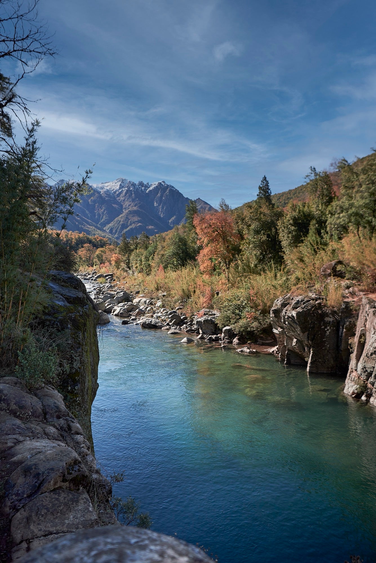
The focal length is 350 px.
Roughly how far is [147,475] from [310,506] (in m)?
2.76

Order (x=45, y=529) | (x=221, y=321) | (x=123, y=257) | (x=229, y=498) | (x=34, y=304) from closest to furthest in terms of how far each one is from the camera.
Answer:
(x=45, y=529), (x=34, y=304), (x=229, y=498), (x=221, y=321), (x=123, y=257)

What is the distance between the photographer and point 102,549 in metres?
0.70

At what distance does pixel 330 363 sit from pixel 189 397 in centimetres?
515

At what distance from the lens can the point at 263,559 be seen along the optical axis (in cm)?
453

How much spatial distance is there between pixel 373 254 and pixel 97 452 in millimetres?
10350

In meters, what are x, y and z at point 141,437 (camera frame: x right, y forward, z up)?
(-1.02, 7.75, -3.44)

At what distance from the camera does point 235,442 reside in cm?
749

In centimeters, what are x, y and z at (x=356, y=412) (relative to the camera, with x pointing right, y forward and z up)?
(424, 888, -330)

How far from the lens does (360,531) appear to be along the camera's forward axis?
5.02 metres

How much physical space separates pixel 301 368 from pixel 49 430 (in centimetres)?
1104

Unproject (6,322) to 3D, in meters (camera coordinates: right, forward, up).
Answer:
(-2.22, 4.30, -0.50)

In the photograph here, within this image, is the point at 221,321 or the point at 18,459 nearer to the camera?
the point at 18,459

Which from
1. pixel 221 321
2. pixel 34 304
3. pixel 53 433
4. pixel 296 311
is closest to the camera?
pixel 53 433

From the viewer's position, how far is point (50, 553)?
683 millimetres

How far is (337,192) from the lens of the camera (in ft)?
63.3

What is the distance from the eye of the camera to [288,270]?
17.7 m

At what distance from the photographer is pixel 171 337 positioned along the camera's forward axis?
17969 mm

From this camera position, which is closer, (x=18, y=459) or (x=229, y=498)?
(x=18, y=459)

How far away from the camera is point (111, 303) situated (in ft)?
92.4

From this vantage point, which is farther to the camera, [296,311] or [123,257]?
[123,257]

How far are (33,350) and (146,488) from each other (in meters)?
3.41

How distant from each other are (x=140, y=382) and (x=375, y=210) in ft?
36.2
